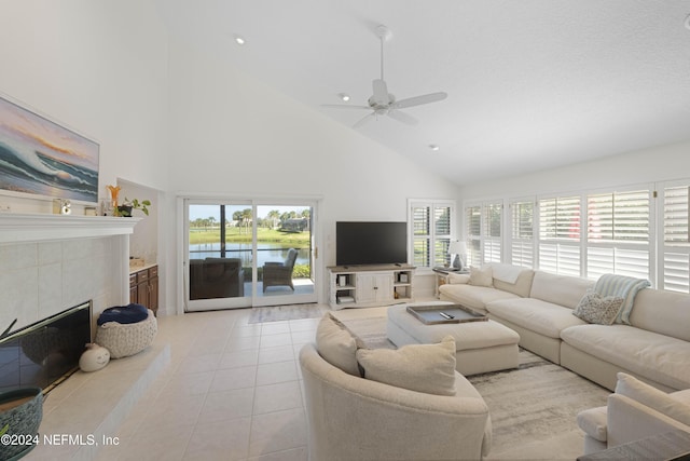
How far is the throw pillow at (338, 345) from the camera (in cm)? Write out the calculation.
Endpoints: (315, 333), (361, 372)
Real size ≈ 34.0 cm
Size in pixels = √((361 - 315)² + (372 - 333)²) = 60 px
Focal length ≈ 280 px
Distance = focal length · real size / size in pixels = 280 · 34.0 / 60 = 158.7 cm
